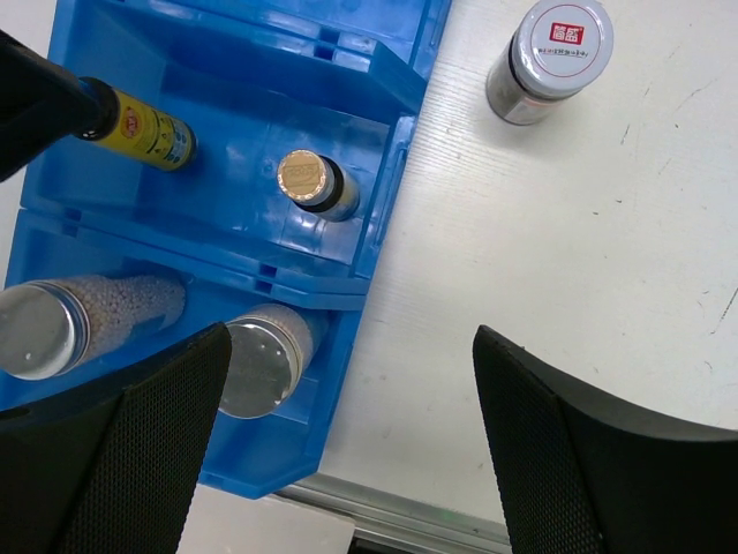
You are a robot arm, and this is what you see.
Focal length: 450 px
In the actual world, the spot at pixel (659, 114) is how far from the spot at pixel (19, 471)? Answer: 46.1 centimeters
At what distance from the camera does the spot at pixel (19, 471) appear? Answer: 6.1 centimeters
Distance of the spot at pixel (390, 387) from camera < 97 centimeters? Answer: yes
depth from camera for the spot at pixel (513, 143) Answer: 38.4 centimeters
